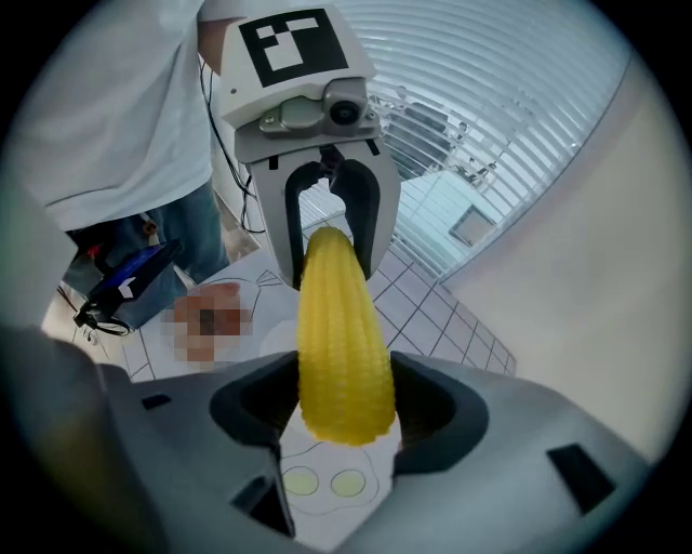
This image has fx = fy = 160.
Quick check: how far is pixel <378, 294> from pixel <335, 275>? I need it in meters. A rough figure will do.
0.20
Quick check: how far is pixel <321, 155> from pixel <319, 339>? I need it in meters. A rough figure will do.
0.13
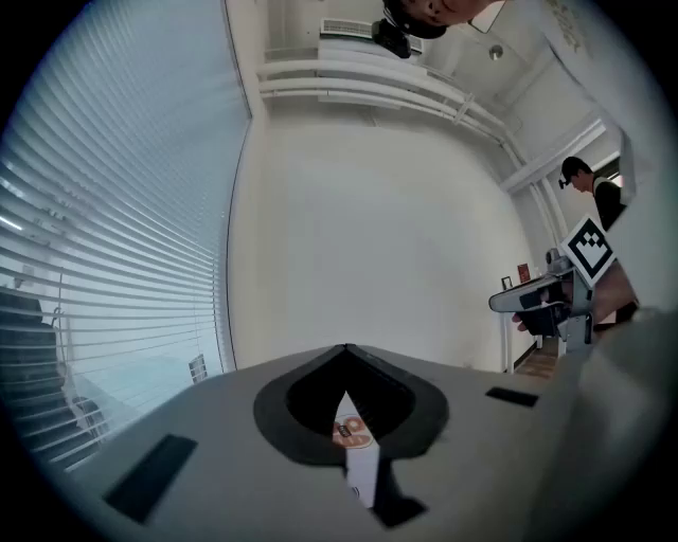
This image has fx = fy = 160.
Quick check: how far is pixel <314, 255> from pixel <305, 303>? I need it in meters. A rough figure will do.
0.28
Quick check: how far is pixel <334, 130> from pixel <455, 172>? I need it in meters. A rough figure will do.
1.21
